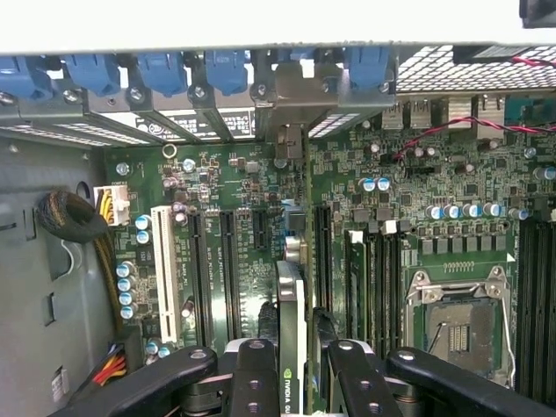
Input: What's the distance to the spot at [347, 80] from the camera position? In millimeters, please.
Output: 115 millimeters
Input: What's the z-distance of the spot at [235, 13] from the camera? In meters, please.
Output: 0.073 meters
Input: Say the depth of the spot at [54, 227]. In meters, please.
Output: 0.157 meters
